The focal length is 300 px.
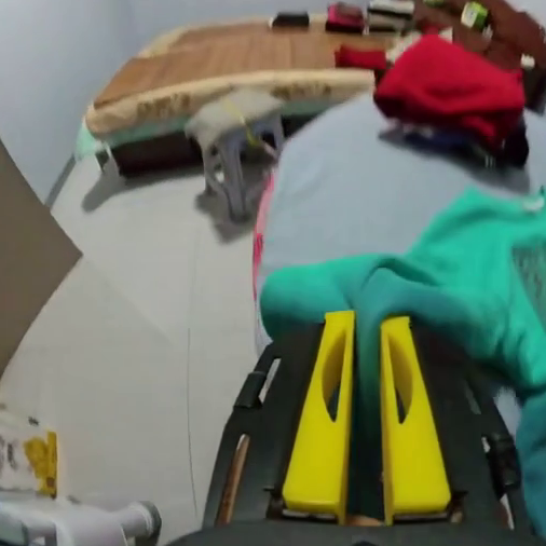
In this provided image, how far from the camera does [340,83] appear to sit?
1.480 meters

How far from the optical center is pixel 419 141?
0.610m

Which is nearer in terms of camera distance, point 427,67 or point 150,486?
point 427,67

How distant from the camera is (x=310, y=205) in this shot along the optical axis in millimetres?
528

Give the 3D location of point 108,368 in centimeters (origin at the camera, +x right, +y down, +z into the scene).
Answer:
(-78.7, 39.9, 130.6)

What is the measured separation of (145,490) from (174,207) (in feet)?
4.740

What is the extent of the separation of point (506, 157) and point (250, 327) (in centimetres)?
112.5

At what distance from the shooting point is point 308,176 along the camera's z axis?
22.51 inches

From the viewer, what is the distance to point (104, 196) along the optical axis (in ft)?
6.463

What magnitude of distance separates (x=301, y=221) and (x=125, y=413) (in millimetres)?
1181

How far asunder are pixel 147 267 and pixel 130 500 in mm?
1086

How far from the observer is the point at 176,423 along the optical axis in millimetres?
1144

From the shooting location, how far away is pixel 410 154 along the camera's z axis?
598 mm

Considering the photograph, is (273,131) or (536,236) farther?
(273,131)

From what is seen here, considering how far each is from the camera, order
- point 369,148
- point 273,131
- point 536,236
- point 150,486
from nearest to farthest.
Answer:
point 536,236, point 369,148, point 150,486, point 273,131

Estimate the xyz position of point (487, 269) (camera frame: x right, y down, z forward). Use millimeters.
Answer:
(339, -17, 406)

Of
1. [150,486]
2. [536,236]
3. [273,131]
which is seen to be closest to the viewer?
[536,236]

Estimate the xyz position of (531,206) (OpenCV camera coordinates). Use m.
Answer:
(0.528, -0.168, 0.480)

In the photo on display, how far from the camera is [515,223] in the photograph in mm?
453

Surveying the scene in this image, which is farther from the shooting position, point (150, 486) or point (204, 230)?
point (204, 230)

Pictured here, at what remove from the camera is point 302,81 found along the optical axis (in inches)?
58.84

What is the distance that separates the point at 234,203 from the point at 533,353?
4.814ft

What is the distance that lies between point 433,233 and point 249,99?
128.2 cm
